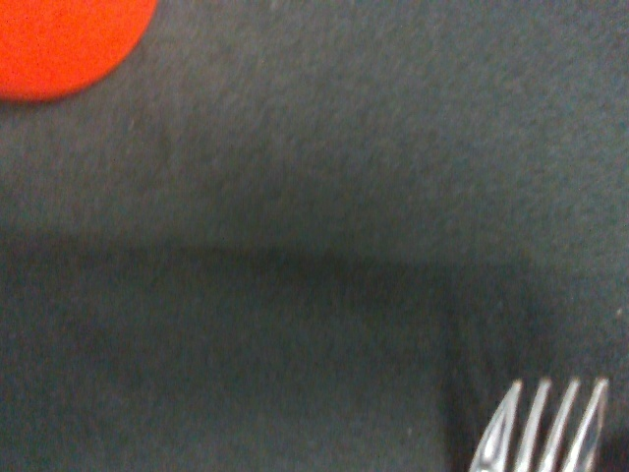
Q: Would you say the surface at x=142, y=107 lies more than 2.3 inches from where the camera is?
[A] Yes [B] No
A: [A]
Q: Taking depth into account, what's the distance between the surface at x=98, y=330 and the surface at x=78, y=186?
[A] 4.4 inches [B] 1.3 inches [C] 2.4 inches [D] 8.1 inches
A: [B]
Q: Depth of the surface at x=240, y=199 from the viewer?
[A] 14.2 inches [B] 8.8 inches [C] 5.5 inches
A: [C]
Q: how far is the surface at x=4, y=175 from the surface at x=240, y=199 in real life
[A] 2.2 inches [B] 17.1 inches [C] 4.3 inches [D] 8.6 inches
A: [A]
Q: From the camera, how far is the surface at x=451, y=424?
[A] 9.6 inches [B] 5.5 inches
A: [B]
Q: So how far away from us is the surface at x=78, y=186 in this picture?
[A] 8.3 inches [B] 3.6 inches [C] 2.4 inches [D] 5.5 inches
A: [D]
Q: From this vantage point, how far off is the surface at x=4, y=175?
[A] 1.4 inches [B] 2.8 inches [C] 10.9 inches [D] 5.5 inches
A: [D]
